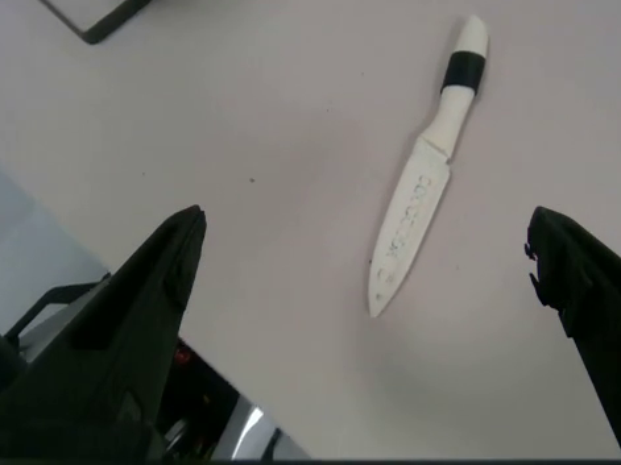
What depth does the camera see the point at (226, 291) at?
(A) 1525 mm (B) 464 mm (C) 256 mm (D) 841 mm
(C)

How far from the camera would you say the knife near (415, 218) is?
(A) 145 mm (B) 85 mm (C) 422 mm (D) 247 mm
(D)

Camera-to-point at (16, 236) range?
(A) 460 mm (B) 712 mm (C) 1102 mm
(C)

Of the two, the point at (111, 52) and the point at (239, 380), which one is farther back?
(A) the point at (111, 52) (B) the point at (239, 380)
(A)

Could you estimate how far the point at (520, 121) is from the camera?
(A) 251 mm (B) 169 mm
(A)

